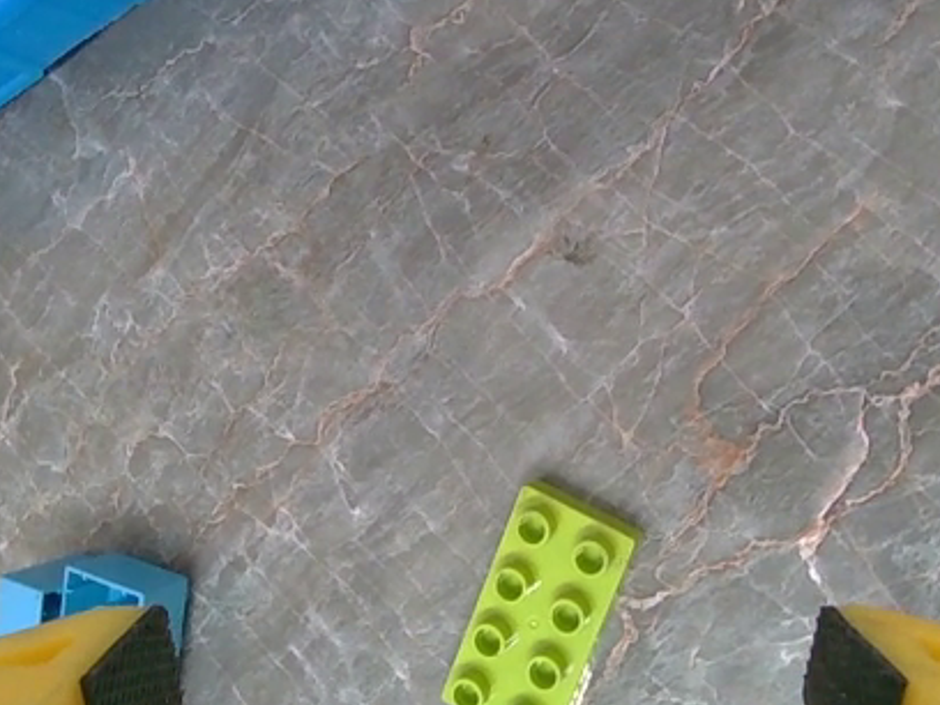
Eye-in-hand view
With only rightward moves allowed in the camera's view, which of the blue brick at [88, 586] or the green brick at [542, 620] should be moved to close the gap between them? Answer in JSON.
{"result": "the blue brick"}
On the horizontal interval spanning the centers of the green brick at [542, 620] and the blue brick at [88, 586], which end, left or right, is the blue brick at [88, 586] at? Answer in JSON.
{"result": "left"}
